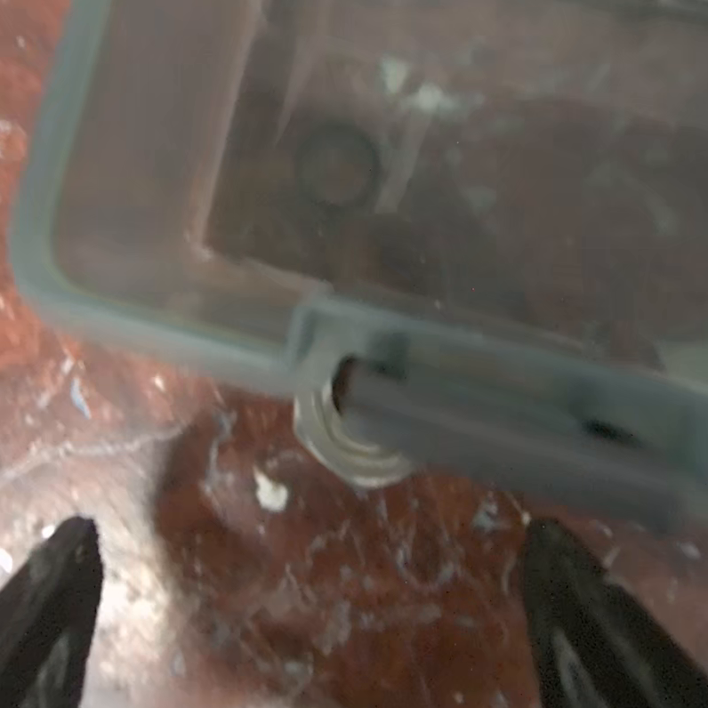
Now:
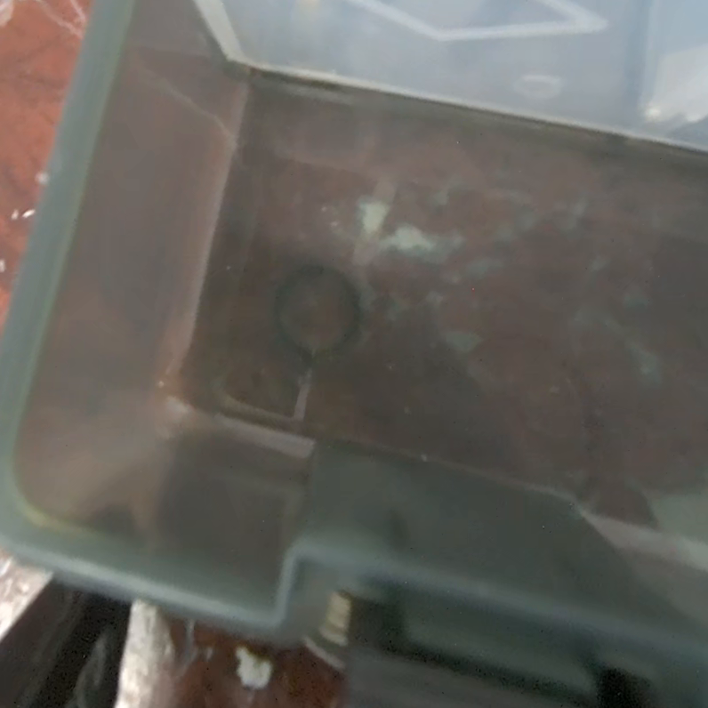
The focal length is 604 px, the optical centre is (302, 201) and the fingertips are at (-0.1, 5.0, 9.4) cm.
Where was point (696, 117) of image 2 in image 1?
out of view
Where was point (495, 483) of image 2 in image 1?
[507, 328]
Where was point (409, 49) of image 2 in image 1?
out of view
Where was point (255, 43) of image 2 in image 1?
out of view
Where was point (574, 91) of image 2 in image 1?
out of view
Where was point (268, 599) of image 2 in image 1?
[282, 351]
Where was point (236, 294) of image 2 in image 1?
[259, 153]
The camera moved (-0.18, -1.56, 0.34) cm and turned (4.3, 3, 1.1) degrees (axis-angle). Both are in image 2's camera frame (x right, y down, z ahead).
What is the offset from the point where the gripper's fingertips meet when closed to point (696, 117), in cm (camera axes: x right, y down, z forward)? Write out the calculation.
Match in image 1: out of view, so can't triangulate
Depth by eye ≈ 9.0 cm
Right of the camera = (x - centre x) × depth / focal length = (696 - 302) × 9.0 / 604 = 5.9 cm
Down from the camera = (y - centre y) × depth / focal length = (117 - 201) × 9.0 / 604 = -1.3 cm
From the fingertips = (right, down, depth) - fingertips = (5.9, -1.3, 9.0) - (-0.1, 5.0, 9.4) = (6.0, -6.3, -0.4) cm
Would the fingertips close on that exact spot? no
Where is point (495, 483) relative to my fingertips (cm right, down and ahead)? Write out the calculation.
Match in image 1: (507, 328)
Lens distortion: small, but non-square pixels can throw off triangulation
Depth by eye ≈ 9.8 cm
Right of the camera ≈ 3.2 cm
Down from the camera ≈ 4.3 cm
From the fingertips = (right, down, depth) - fingertips = (3.2, 4.3, 9.8) - (-0.1, 5.0, 9.4) = (3.3, -0.7, 0.4) cm
Would the fingertips close on that exact spot? maybe
